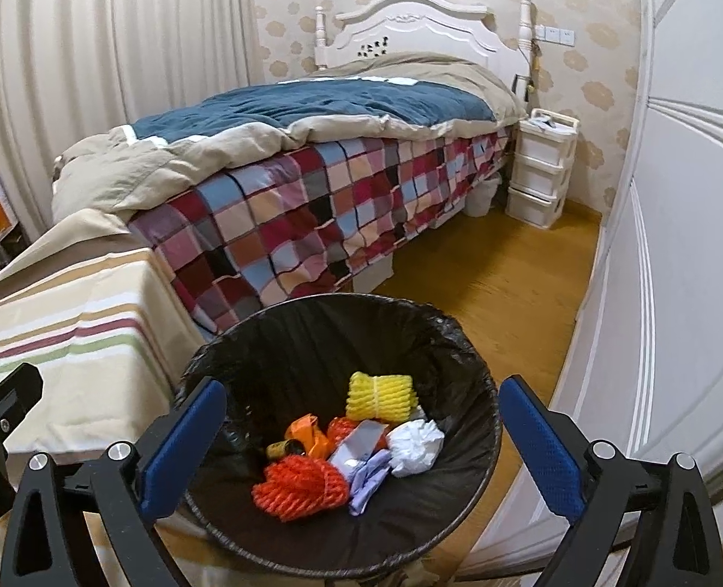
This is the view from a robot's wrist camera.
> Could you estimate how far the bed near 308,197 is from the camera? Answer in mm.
Depth: 661 millimeters.
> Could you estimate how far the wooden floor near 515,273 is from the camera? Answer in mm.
Depth: 1284 millimeters.
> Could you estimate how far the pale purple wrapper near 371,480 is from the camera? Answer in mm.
Depth: 282 millimeters.
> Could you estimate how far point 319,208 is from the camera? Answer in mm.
Depth: 695 millimeters.
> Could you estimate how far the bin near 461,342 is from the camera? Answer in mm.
Depth: 288 millimeters.
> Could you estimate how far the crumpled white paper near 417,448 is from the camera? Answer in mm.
Depth: 291 millimeters.
